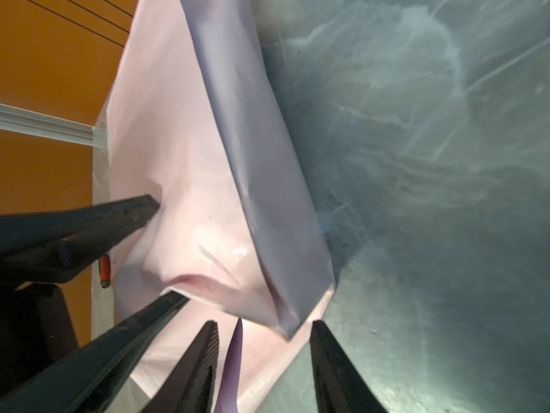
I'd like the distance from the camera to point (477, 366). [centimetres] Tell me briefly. 9.7 cm.
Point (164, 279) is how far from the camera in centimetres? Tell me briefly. It's roughly 10.7 cm from the lens.
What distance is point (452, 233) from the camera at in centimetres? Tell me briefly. 10.3 cm.
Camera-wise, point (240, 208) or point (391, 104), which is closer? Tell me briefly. Point (240, 208) is closer.
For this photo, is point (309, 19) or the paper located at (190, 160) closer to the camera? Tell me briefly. The paper located at (190, 160) is the nearer one.
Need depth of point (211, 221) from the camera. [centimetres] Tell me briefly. 8.8 cm from the camera.
